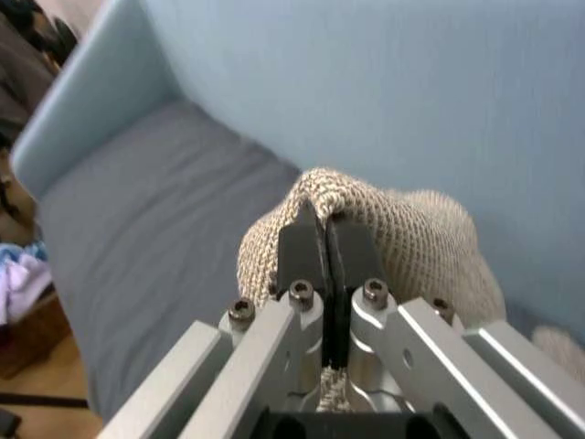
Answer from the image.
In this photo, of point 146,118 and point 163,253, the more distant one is point 146,118.
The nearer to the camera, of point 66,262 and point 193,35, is point 66,262.
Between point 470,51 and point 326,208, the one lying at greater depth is point 470,51.
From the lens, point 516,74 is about 14.3 inches away.
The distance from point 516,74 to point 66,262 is 38.7 inches.
